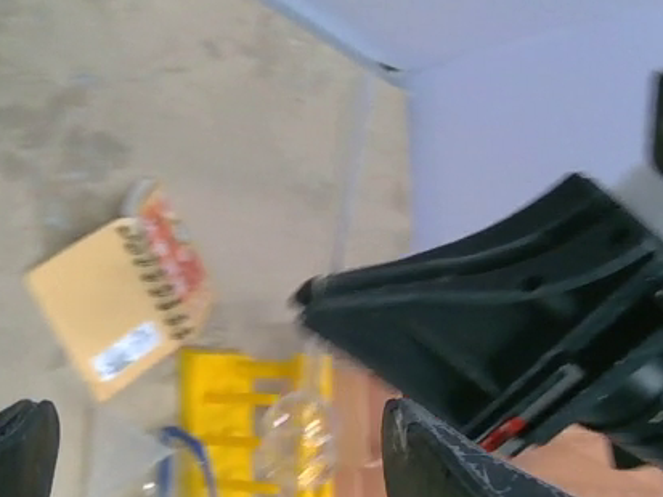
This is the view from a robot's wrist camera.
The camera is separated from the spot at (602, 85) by 85 cm.
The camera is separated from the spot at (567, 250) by 25 cm.
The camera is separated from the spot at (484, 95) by 92 cm.
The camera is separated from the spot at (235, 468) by 52 cm.
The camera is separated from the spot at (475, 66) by 93 cm.
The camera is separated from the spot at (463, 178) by 93 cm.
